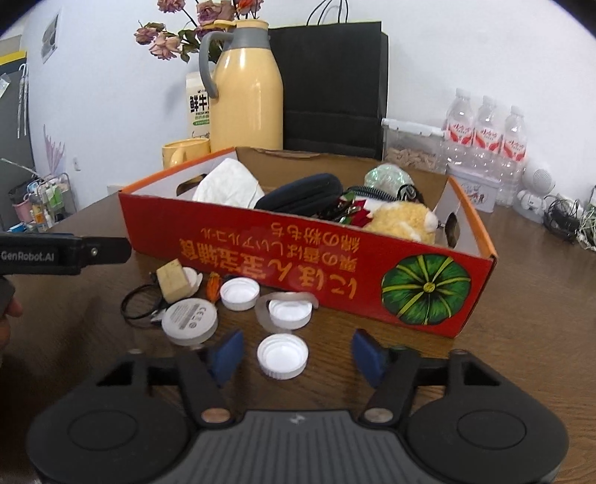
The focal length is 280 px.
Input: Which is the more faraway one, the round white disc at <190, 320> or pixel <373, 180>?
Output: pixel <373, 180>
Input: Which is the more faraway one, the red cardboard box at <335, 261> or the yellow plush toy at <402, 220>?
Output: the yellow plush toy
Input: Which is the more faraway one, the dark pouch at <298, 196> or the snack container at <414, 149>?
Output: the snack container
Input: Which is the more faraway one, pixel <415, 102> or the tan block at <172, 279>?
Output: pixel <415, 102>
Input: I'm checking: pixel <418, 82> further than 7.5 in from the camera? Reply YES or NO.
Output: YES
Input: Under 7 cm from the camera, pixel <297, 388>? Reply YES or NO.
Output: NO
